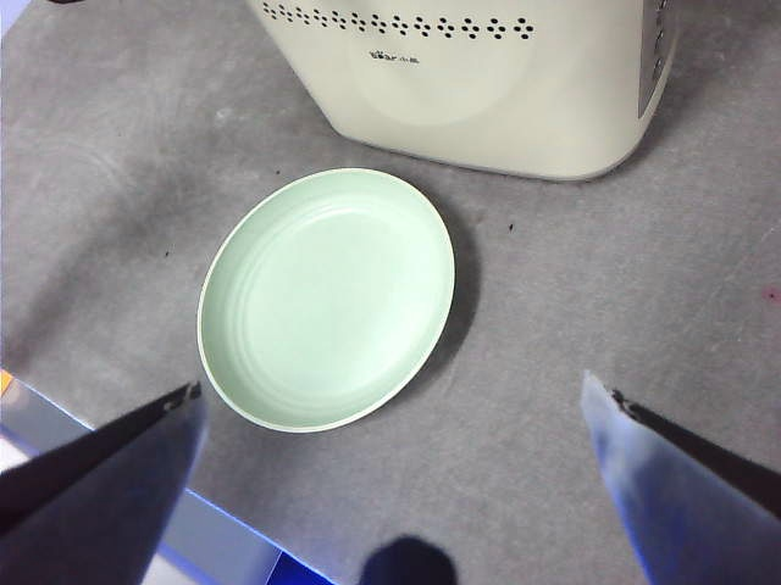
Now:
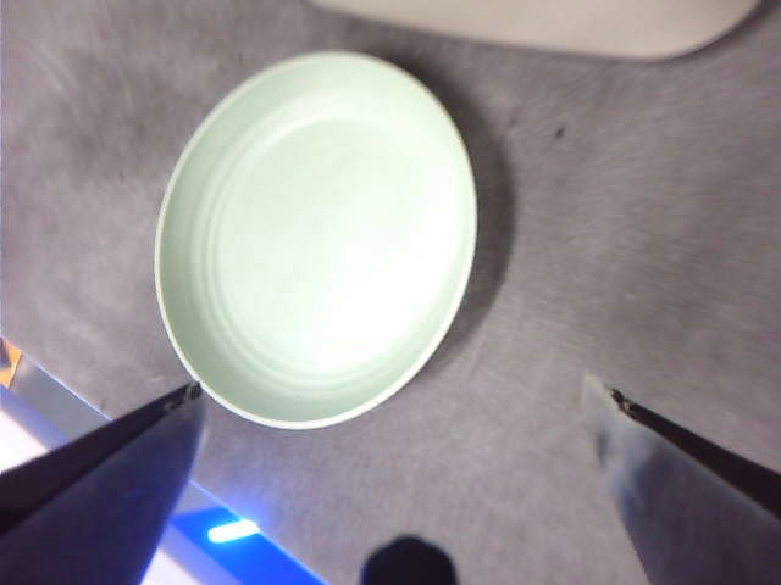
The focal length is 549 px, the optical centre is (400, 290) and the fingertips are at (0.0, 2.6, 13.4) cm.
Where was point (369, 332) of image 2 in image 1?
[367, 363]
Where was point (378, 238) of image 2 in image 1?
[379, 296]
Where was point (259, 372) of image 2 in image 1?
[276, 398]
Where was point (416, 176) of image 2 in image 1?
[410, 252]
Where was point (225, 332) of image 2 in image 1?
[248, 369]
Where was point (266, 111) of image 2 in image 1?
[299, 206]
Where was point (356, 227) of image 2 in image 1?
[362, 288]
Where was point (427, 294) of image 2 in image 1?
[415, 333]
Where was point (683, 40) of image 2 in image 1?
[590, 168]
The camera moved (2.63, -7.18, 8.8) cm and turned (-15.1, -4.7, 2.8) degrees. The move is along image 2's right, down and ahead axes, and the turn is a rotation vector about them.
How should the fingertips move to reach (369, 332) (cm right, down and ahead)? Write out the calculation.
Match in image 1: (367, 363)
Lens distortion: small
Corrected for the turn = (367, 363) rotated by (15.1, 4.7, -2.8) degrees = (412, 218)
Shift in y = 218 − 332 = -114 px
Pixels from centre = 218 − 290 = -72 px
Depth = (focal length × move down − pixels from centre × move ahead) ÷ shift = (549 × (-7.18) − (-72) × 8.8) ÷ (-114) = (-3941.82 − (-633.6)) ÷ (-114) = -3308.22 ÷ (-114) = 29.0 cm
Right of the camera = (x − centre x) × depth ÷ focal length = (369 − 400) × 29.0 ÷ 549 = -1.6 cm
Down from the camera = (y − centre y) × depth ÷ focal length = (332 − 290) × 29.0 ÷ 549 = 2.2 cm
From the fingertips = (right, down, depth) − fingertips = (-1.6, 2.2, 29.0) − (0.0, 2.6, 13.4) = (-1.6, -0.4, 15.6) cm
Would the fingertips close on that exact spot? no
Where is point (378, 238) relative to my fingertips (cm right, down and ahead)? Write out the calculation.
Match in image 1: (379, 296)
Lens distortion: small
Corrected for the turn = (379, 296) rotated by (15.1, 4.7, -2.8) degrees = (421, 148)
Shift in y = 148 − 238 = -90 px
Pixels from centre = 148 − 290 = -142 px
Depth = (focal length × move down − pixels from centre × move ahead) ÷ shift = (549 × (-7.18) − (-142) × 8.8) ÷ (-90) = (-3941.82 − (-1249.6)) ÷ (-90) = -2692.22 ÷ (-90) = 29.9 cm
Right of the camera = (x − centre x) × depth ÷ focal length = (378 − 400) × 29.9 ÷ 549 = -1.2 cm
Down from the camera = (y − centre y) × depth ÷ focal length = (238 − 290) × 29.9 ÷ 549 = -2.8 cm
From the fingertips = (right, down, depth) − fingertips = (-1.2, -2.8, 29.9) − (0.0, 2.6, 13.4) = (-1.2, -5.4, 16.5) cm
Would the fingertips close on that exact spot? no
